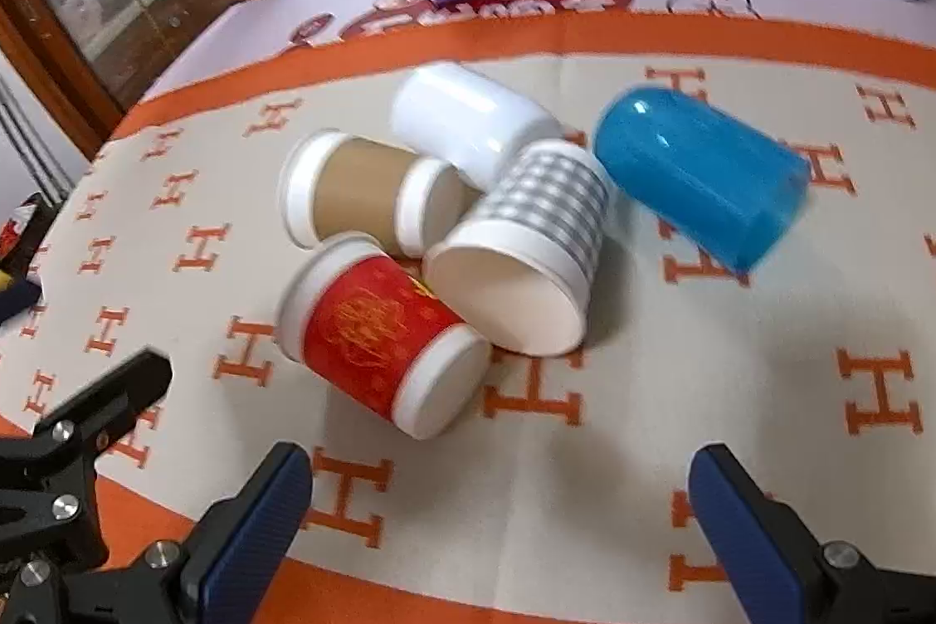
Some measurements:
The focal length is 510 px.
the red paper cup at (358, 321) breadth ... 57 mm.
true length of the red paper cup at (358, 321) ... 93 mm.
the brown-sleeved cup at (343, 182) camera range ... 253 mm.
